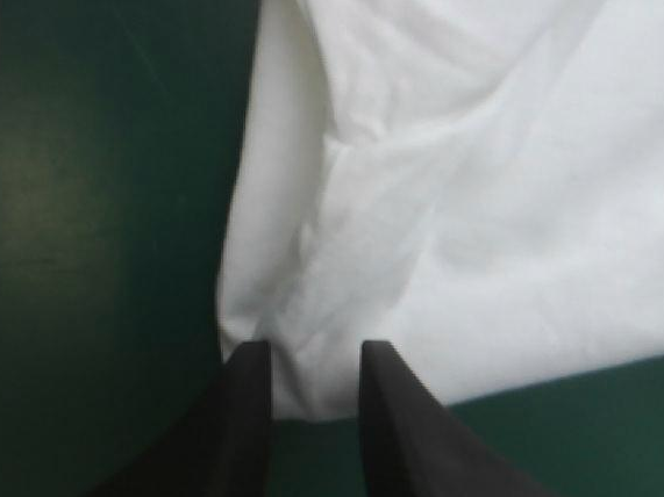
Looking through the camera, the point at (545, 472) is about 0.158 m away.
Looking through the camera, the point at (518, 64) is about 0.121 m away.
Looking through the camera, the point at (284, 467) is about 0.147 m away.
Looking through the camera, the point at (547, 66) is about 0.123 m away.
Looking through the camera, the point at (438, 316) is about 0.131 m away.
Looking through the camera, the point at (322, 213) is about 0.121 m away.
